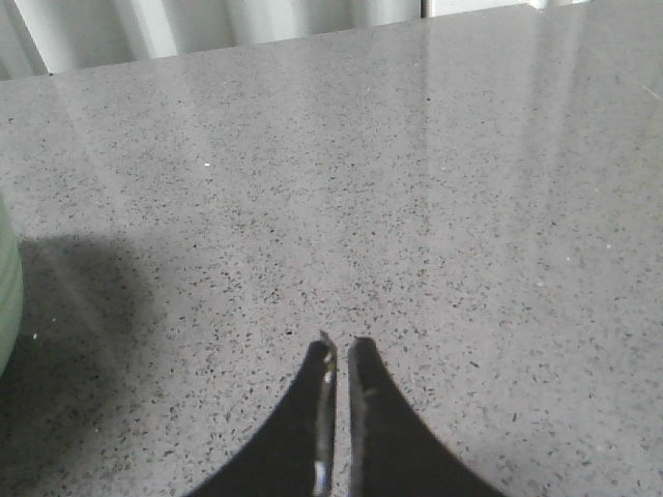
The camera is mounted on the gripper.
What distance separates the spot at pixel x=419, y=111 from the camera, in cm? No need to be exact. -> 42
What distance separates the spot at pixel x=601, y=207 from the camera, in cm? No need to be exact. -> 31
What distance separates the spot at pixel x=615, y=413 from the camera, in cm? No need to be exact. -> 21
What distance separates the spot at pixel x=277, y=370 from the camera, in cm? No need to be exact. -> 24
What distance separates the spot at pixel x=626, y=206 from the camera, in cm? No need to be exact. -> 30
